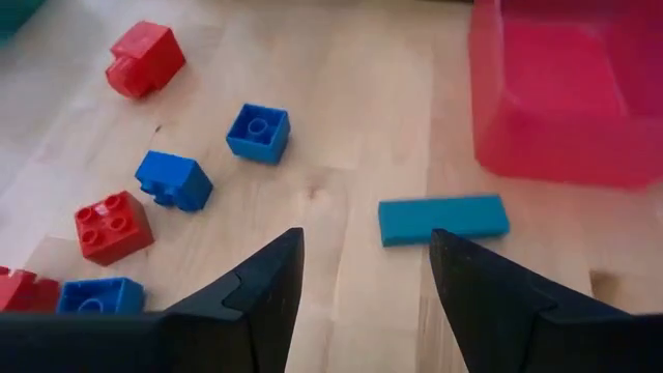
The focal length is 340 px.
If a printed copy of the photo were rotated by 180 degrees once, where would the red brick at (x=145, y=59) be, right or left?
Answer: Right
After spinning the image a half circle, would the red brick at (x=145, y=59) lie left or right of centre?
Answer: Right
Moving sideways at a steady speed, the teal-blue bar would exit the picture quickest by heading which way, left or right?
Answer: Right
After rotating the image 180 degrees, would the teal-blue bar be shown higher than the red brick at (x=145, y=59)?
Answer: Yes
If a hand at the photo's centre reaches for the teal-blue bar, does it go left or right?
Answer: Right
